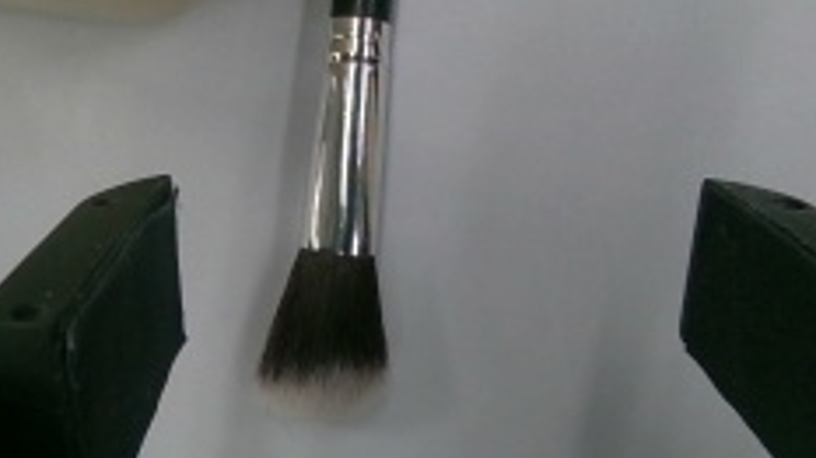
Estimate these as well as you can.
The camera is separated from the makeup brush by 6 inches.
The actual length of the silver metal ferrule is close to 2 inches.
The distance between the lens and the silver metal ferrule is 6 inches.
